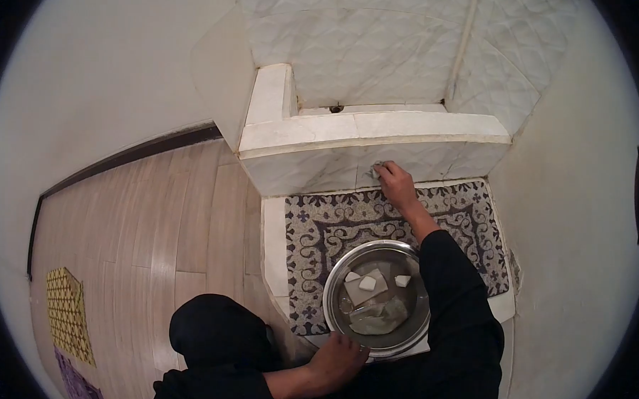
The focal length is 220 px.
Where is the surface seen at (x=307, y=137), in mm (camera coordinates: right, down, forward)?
(-28, -139, 478)

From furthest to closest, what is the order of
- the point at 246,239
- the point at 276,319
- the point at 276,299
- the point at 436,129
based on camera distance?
the point at 246,239, the point at 276,319, the point at 276,299, the point at 436,129

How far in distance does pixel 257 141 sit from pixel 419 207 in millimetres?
406

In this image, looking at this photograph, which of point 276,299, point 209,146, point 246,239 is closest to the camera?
point 276,299

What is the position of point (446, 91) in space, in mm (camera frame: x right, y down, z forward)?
(544, -460, 740)

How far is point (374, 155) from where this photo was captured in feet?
1.70

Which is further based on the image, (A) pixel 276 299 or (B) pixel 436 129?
(A) pixel 276 299

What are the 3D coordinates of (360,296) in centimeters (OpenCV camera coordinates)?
(10.1, 23.6, 49.1)

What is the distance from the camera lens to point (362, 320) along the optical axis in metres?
0.47

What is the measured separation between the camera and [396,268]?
0.53 meters

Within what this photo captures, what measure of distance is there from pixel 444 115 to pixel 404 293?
48.6 cm

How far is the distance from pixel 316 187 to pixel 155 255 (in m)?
0.70

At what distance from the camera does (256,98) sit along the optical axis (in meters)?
0.57

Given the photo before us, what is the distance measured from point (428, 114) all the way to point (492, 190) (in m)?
0.37

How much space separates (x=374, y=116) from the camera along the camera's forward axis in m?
0.50

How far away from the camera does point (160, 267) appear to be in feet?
2.15

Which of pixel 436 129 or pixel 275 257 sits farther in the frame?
pixel 275 257

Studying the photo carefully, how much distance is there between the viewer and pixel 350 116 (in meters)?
0.51

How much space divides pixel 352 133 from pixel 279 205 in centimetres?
30.3

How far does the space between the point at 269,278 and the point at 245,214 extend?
28.3 cm

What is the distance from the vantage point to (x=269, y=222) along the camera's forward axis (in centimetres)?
62.2

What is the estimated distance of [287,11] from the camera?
1.532ft

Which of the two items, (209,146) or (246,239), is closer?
(246,239)
